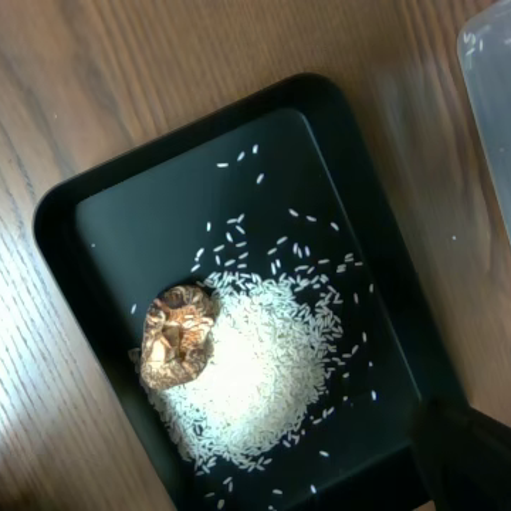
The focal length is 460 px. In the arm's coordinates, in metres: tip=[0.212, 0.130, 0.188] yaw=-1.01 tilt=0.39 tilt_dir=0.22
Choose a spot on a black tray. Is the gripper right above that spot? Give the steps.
Black tray: pixel (124, 217)
Spot straight below the gripper: (149, 281)
Offset right in the image ~ -0.015 m
Offset up in the image ~ 0.039 m
Image right, in the arm's axes = (cos(yaw), sin(yaw)) = (cos(-1.01), sin(-1.01)) = (0.532, -0.847)
Image up, in the arm's axes = (-sin(yaw), cos(yaw)) = (0.847, 0.532)
Move = offset right * image right + offset up * image up = -0.015 * (0.532, -0.847) + 0.039 * (0.847, 0.532) = (0.025, 0.033) m
Goal = tip + move = (0.212, 0.130) + (0.025, 0.033) = (0.237, 0.163) m
Distance to move = sqrt(0.025**2 + 0.033**2) = 0.041 m
Lined up (within 0.02 m)? 0.041 >= 0.02, so no
